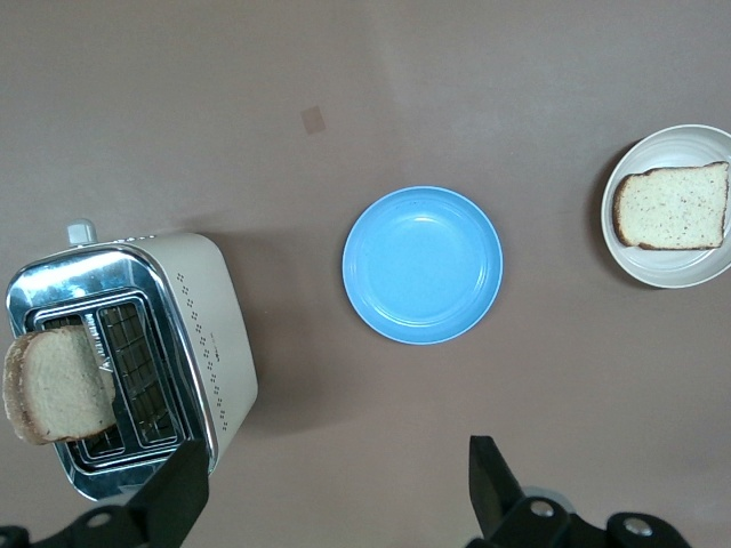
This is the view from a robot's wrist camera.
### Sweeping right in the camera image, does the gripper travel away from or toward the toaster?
Away from

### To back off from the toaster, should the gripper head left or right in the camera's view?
Right

